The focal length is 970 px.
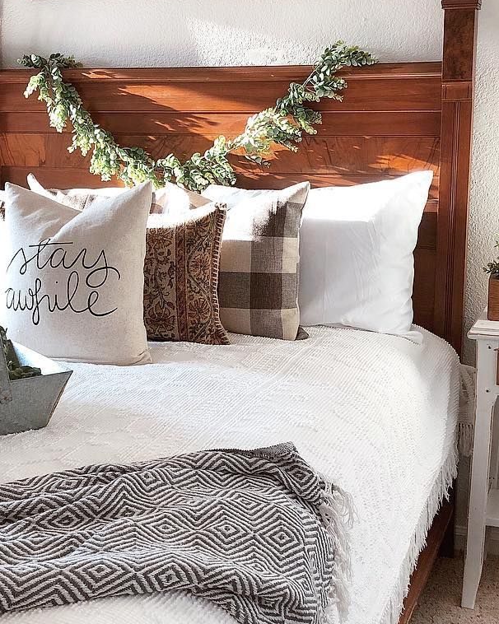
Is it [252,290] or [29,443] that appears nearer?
[29,443]

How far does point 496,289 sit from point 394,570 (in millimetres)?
889

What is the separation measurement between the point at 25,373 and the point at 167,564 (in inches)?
27.0

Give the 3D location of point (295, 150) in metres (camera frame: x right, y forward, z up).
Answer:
(0.13, 2.76, 0.46)

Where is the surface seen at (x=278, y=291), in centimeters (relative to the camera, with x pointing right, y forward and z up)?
(7, 245, 5)

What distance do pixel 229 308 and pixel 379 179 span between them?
24.1 inches

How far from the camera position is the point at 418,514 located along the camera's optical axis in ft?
6.83

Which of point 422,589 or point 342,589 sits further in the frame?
point 422,589

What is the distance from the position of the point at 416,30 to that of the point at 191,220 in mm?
855

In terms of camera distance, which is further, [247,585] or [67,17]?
[67,17]

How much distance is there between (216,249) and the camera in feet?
7.88

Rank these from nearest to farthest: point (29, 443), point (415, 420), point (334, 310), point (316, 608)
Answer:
point (316, 608) < point (29, 443) < point (415, 420) < point (334, 310)

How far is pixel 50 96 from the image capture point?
2.94 metres

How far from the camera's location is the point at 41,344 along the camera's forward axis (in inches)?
87.7

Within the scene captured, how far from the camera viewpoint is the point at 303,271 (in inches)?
101

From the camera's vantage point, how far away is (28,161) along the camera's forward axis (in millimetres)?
3090

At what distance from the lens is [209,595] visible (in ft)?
3.99

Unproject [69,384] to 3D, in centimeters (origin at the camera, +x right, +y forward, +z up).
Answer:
(-38, 206, -15)

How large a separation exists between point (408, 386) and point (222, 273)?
0.57 metres

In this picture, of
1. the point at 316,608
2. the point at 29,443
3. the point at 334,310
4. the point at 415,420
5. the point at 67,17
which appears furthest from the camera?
the point at 67,17

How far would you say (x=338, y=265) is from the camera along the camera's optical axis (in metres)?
2.53

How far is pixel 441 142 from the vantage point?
8.59 feet

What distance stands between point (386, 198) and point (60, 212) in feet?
2.78
